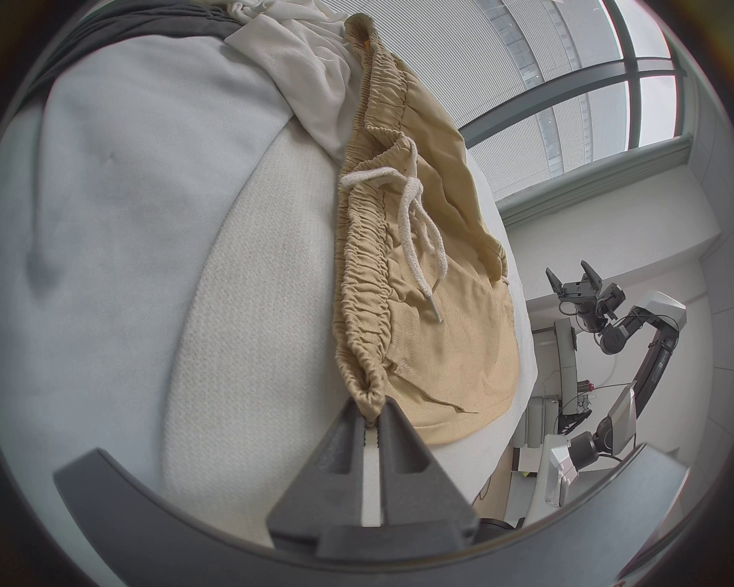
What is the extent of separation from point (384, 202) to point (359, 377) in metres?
0.11

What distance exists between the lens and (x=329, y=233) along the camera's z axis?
0.11 metres

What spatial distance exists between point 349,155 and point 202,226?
102 millimetres

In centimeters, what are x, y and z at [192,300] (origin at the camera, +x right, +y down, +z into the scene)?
(-6.3, 0.2, 5.7)

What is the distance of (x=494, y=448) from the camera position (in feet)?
0.75

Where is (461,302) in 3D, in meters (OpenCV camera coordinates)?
(0.100, 0.009, 0.197)

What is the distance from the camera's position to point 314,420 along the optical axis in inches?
3.07

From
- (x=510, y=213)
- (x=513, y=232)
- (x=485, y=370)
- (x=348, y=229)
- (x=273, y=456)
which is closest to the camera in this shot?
(x=273, y=456)

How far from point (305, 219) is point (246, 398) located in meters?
0.09

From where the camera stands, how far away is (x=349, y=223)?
0.357 ft

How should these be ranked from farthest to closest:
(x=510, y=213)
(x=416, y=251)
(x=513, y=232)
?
(x=513, y=232), (x=510, y=213), (x=416, y=251)

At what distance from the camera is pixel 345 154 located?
0.12 metres

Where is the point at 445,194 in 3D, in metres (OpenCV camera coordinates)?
(0.075, -0.095, 0.170)

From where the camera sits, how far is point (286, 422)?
70mm

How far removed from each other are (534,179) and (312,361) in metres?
2.09

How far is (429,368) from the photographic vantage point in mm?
130

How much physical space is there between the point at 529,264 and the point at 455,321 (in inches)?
80.54

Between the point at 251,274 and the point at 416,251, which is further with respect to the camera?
the point at 416,251

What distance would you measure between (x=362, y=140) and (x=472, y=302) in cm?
19.8

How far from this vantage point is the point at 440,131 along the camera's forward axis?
126mm

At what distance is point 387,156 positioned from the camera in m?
0.11

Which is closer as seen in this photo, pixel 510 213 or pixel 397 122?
pixel 397 122

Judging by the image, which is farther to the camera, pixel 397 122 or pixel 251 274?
pixel 397 122
